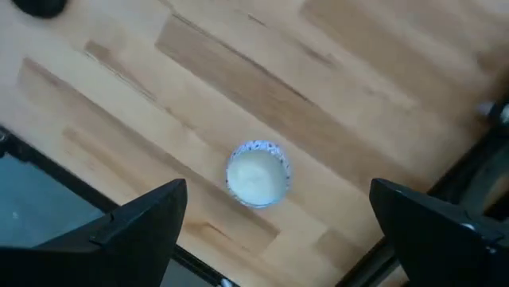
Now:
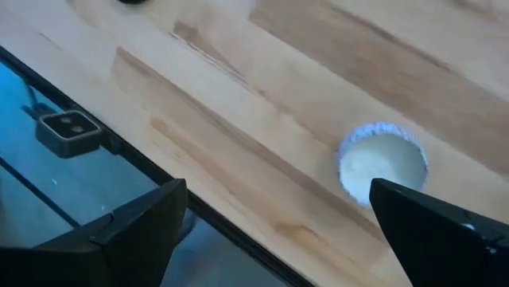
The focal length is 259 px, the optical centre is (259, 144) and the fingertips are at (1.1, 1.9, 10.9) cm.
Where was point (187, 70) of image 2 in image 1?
[100, 86]
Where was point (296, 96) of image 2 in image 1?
[197, 114]
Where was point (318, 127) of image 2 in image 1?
[216, 141]
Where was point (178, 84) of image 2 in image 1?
[90, 97]
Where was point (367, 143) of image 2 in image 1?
[246, 157]
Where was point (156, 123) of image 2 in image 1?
[69, 133]
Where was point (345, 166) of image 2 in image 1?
[231, 175]
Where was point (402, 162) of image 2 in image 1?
[272, 172]
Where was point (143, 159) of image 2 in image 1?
[56, 166]
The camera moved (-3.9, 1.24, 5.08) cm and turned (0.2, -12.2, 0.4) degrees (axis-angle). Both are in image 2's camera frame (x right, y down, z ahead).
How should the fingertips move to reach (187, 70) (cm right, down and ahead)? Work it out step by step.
In image 1: (100, 86)
Lens distortion: small
Corrected for the turn = (100, 86) rotated by (-0.2, 12.2, -0.4) degrees = (168, 93)
Parallax in y = 93 - 70 = 23 px
Pixels from centre = 93 - 144 = -51 px
Depth = (focal length * move down - pixels from centre * move ahead) / parallax = (259 * 1.24 - (-51) * 5.08) / 23 = (321.16 - (-259.08)) / 23 = 580.24 / 23 = 25.2 cm
Right of the camera = (x - centre x) * depth / focal length = (187 - 259) * 25.2 / 259 = -7.0 cm
Down from the camera = (y - centre y) * depth / focal length = (70 - 144) * 25.2 / 259 = -7.2 cm
Offset = (right, down, depth) - fingertips = (-7.0, -7.2, 25.2) - (1.1, 1.9, 10.9) = (-8.1, -9.1, 14.3) cm
If I closed now, would that point be between the fingertips? no
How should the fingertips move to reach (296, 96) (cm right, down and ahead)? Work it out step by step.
In image 1: (197, 114)
Lens distortion: small
Corrected for the turn = (197, 114) rotated by (-0.2, 12.2, -0.4) degrees = (253, 116)
Parallax in x = 253 - 296 = -43 px
Pixels from centre = 253 - 259 = -6 px
Depth = (focal length * move right - pixels from centre * move ahead) / parallax = (259 * (-3.9) - (-6) * 5.08) / (-43) = (-1010.1 - (-30.48)) / (-43) = -979.62 / (-43) = 22.8 cm
Right of the camera = (x - centre x) * depth / focal length = (296 - 259) * 22.8 / 259 = 3.3 cm
Down from the camera = (y - centre y) * depth / focal length = (96 - 144) * 22.8 / 259 = -4.2 cm
Offset = (right, down, depth) - fingertips = (3.3, -4.2, 22.8) - (1.1, 1.9, 10.9) = (2.2, -6.1, 11.9) cm
If I closed now, would that point be between the fingertips? no
